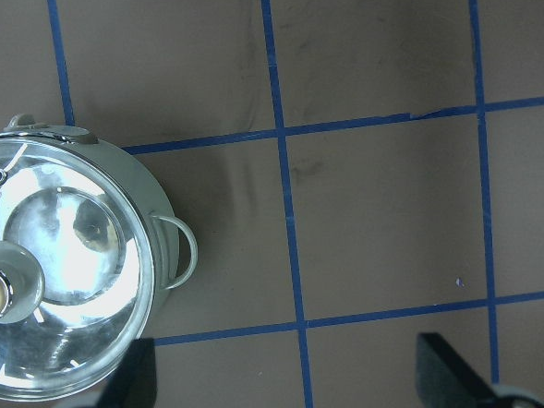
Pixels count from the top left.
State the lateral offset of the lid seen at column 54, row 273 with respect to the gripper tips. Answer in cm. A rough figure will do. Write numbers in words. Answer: left twenty-one centimetres
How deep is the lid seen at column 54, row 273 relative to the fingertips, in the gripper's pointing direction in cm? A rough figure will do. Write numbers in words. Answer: twenty-six centimetres
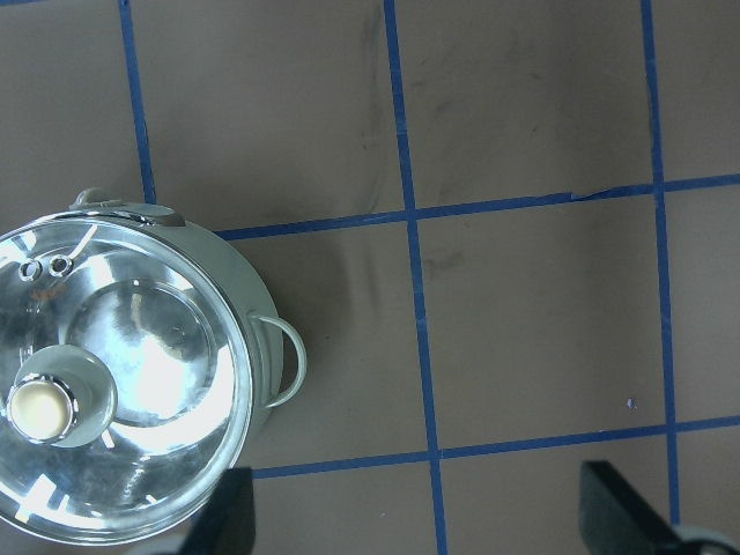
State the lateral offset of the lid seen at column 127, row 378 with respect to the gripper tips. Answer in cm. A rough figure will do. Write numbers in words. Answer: left twenty-one centimetres
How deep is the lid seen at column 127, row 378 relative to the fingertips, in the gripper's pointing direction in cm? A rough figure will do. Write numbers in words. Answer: twenty-six centimetres
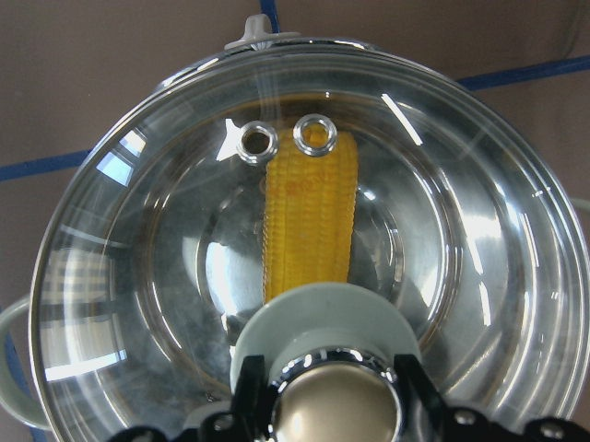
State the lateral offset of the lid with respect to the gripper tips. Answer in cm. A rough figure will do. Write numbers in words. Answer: right eight centimetres
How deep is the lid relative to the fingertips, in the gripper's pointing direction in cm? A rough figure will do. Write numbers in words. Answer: nine centimetres
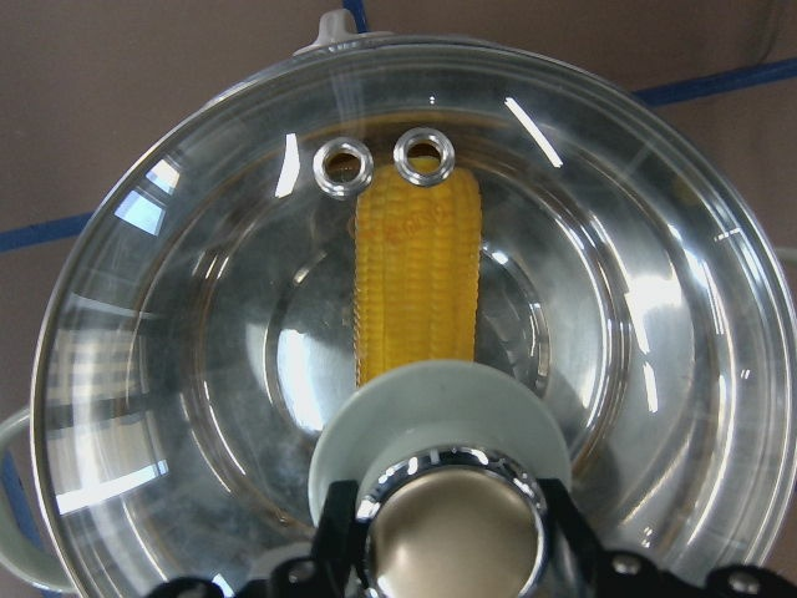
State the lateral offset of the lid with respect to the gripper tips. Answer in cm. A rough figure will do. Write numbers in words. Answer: left ten centimetres
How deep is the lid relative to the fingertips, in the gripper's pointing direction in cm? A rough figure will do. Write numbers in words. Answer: eight centimetres
